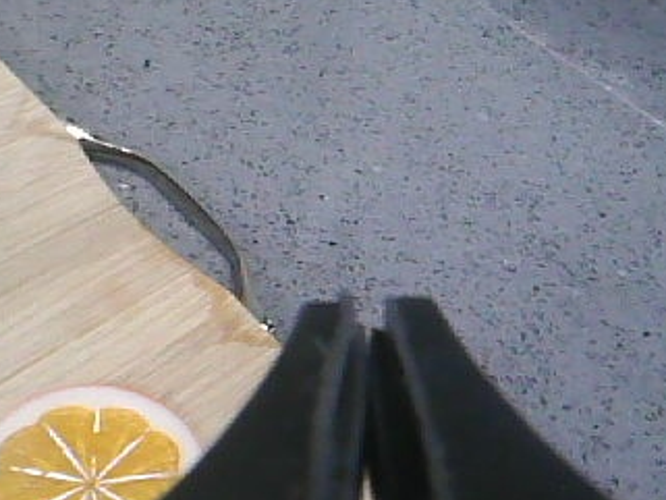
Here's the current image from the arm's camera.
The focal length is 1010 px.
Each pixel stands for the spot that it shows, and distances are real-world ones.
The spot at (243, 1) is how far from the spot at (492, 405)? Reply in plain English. It comes to 0.363 meters.
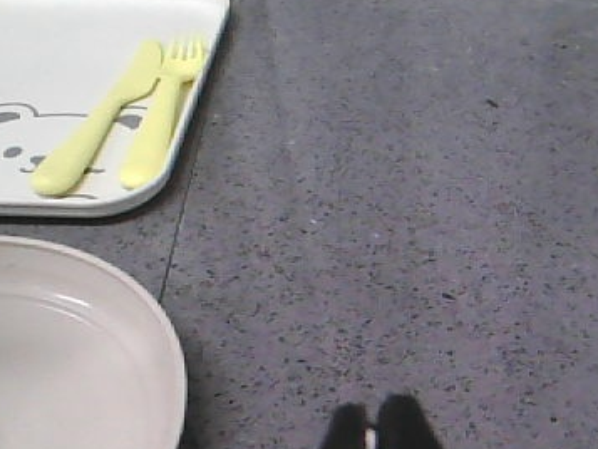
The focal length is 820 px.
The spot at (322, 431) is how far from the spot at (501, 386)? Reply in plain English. It comes to 0.073 meters.
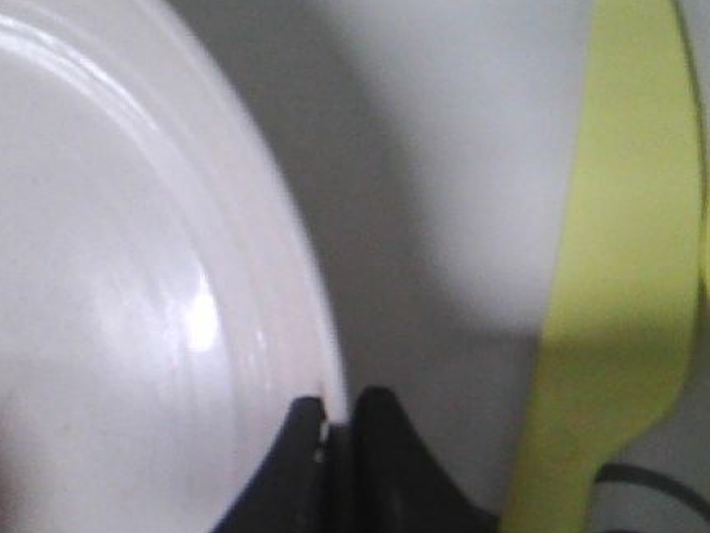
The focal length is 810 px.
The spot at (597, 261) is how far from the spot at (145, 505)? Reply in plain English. It comes to 0.092 meters.
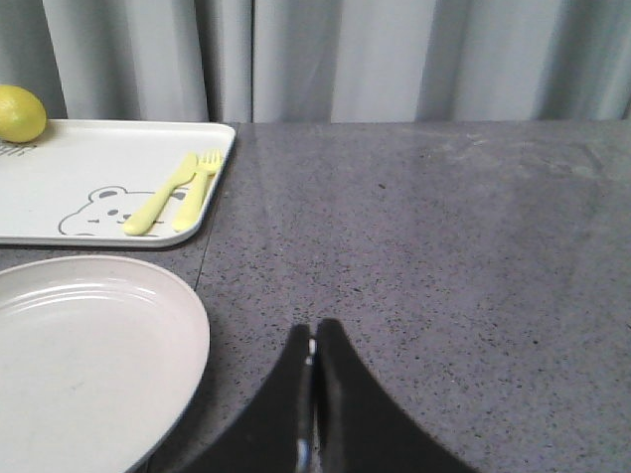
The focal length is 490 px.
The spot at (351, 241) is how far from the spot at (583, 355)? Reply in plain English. It comes to 0.196 meters.
